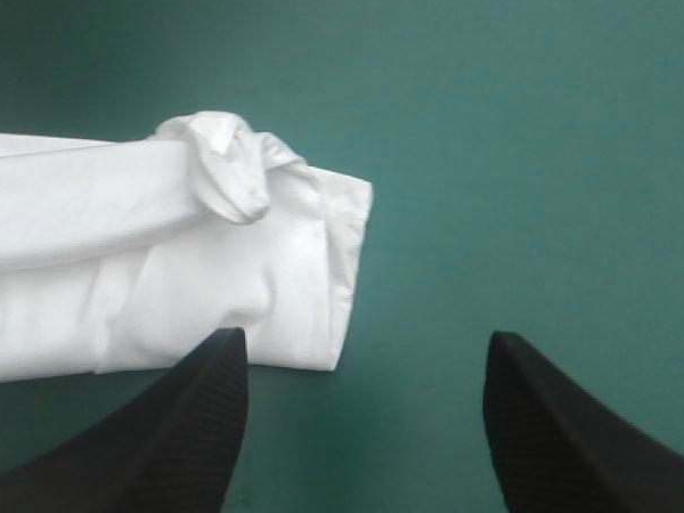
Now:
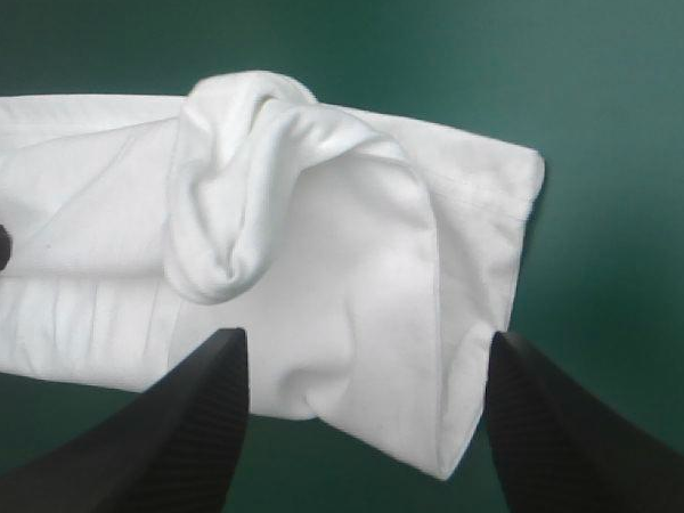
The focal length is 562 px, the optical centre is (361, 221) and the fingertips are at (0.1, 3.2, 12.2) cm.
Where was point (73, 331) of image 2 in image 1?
out of view
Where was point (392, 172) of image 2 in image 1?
[302, 184]
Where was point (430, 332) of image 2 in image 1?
[323, 278]
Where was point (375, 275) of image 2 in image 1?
[285, 248]
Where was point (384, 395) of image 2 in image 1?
[292, 322]
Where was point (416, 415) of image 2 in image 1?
[315, 330]
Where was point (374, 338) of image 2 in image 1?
[285, 285]
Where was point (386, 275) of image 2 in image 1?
[293, 248]
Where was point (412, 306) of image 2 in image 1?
[310, 264]
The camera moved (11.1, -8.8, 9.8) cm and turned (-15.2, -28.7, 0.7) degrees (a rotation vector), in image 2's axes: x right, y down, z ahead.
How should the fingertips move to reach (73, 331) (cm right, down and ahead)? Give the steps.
Match in image 1: out of view, so can't triangulate
Depth by eye ~ 27.8 cm
Right of the camera ~ -14.1 cm
Down from the camera ~ 5.3 cm
Offset = (right, down, depth) - fingertips = (-14.1, 5.3, 27.8) - (0.1, 3.2, 12.2) = (-14.2, 2.1, 15.6) cm
Between the fingers? no
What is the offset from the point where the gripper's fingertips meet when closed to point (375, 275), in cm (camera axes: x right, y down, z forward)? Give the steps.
Match in image 1: (285, 248)
Lens distortion: small
Without the rotation = (285, 248) rotated by (15.2, 28.7, -0.7) degrees = (580, 90)
Parallax in x = 580 - 375 = 205 px
Pixels from centre = 580 - 361 = 219 px
Depth = (focal length * move right - pixels from centre * move ahead) / parallax = (562 * 11.1 - 219 * 9.8) / 205 = (6238.2 - 2146.2) / 205 = 4092 / 205 = 20.0 cm
Right of the camera = (x - centre x) * depth / focal length = (375 - 361) * 20.0 / 562 = 0.5 cm
Down from the camera = (y - centre y) * depth / focal length = (275 - 221) * 20.0 / 562 = 1.9 cm
Offset = (right, down, depth) - fingertips = (0.5, 1.9, 20.0) - (0.1, 3.2, 12.2) = (0.4, -1.3, 7.8) cm
Between the fingers? no
